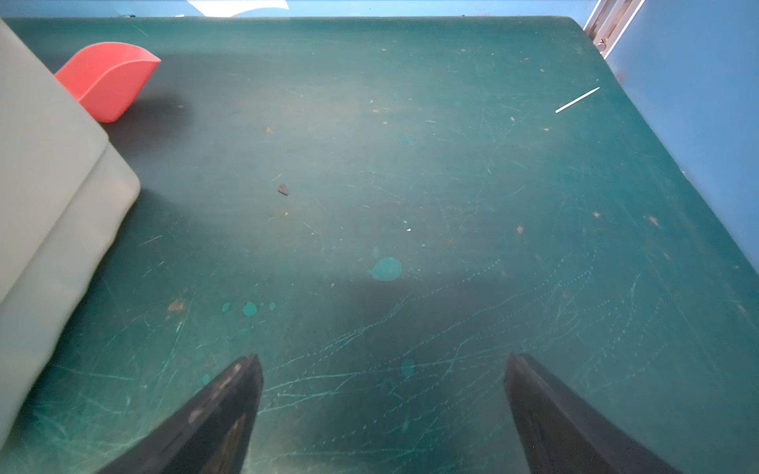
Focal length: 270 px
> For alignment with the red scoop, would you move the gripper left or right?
Left.
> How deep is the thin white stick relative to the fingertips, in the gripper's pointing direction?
23.4 cm.
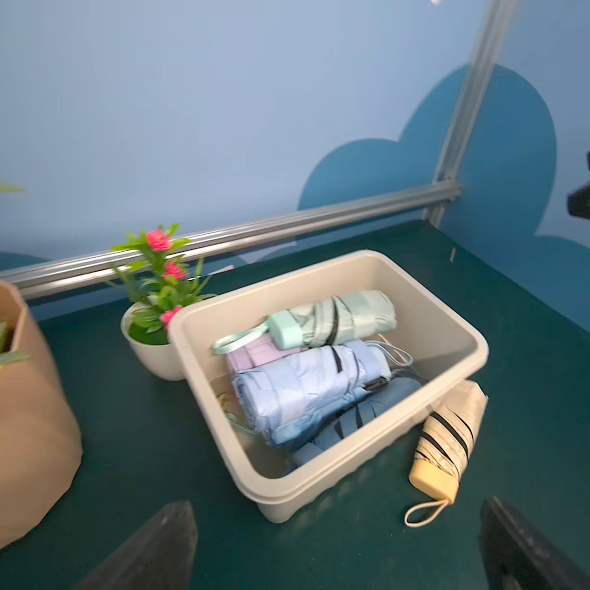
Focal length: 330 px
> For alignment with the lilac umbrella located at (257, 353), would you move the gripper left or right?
Left.
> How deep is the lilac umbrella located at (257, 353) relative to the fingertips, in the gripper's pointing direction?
23.4 cm.
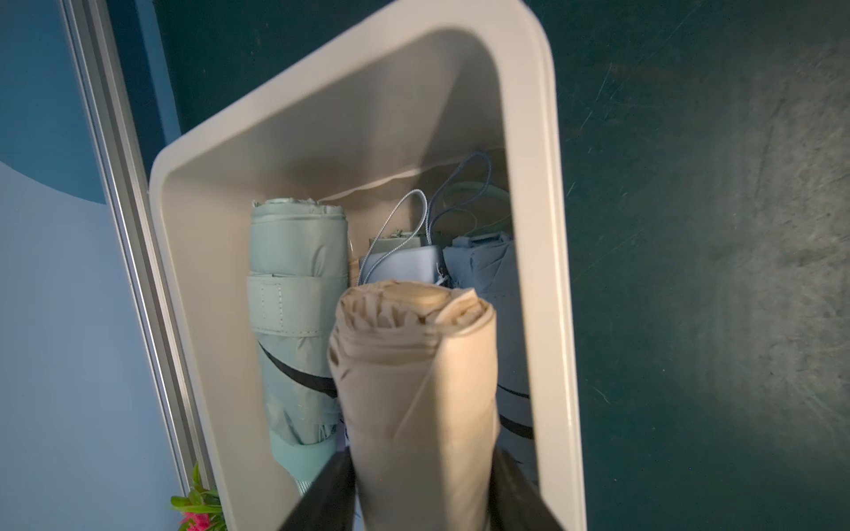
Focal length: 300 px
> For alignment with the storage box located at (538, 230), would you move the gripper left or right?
Right.
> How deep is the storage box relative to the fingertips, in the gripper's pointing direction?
2.2 cm.
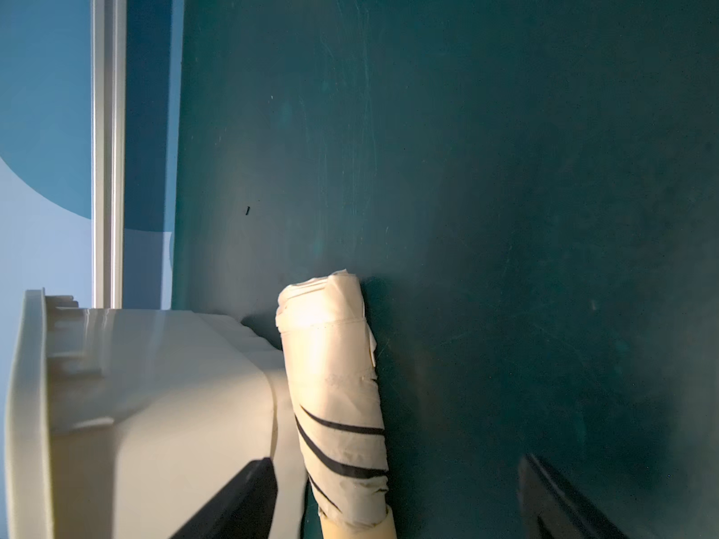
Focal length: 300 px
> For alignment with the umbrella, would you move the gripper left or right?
Left.
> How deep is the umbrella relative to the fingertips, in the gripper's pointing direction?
5.5 cm.
